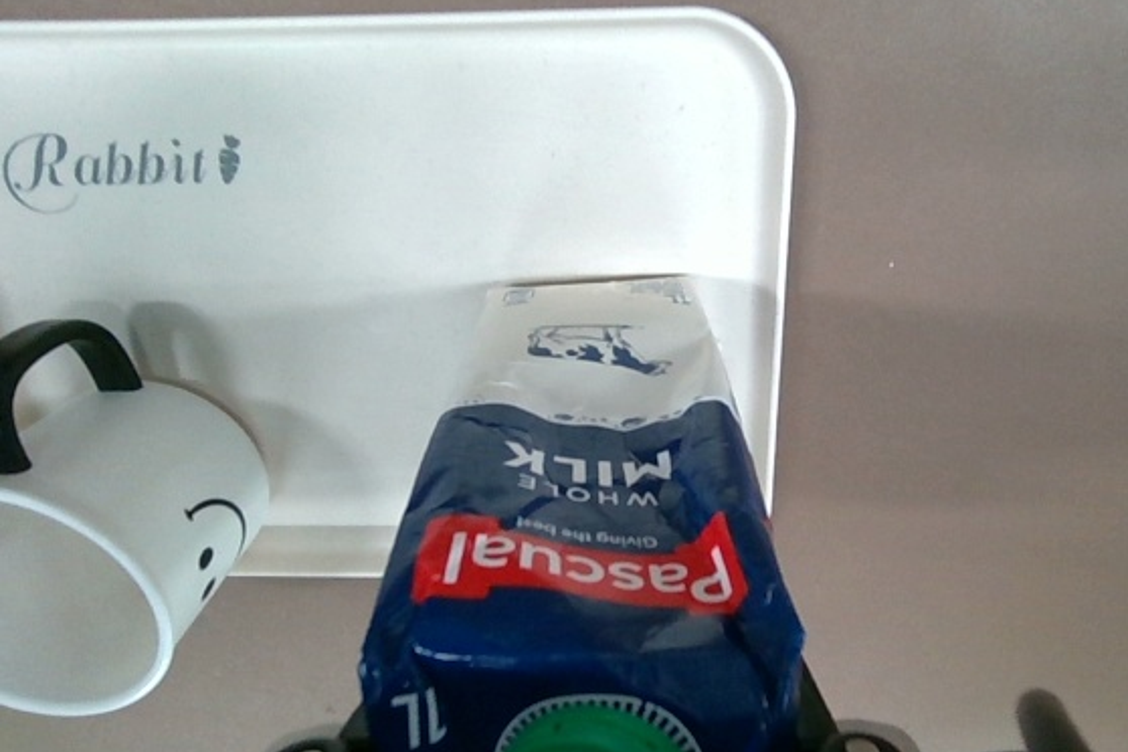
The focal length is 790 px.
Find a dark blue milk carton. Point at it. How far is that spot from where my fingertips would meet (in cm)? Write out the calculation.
Where the fingertips would meet: at (599, 668), depth ≈ 16.4 cm
Dark blue milk carton: at (587, 641), depth ≈ 11.5 cm
Ahead = object depth - fingertip depth = 11.5 - 16.4 = -4.9 cm
Right of the fingertips ≈ 0.1 cm
Down from the fingertips ≈ -2.2 cm
Total distance = √(ahead² + right² + down²) = √((-4.9)² + 0.1² + (-2.2)²) = 5.4 cm
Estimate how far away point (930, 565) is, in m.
0.35
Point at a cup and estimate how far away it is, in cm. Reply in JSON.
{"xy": [136, 486], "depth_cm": 25.5}
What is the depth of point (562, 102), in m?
0.26
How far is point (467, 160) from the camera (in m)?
0.27
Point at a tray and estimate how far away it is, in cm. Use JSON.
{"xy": [286, 203], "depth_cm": 27.5}
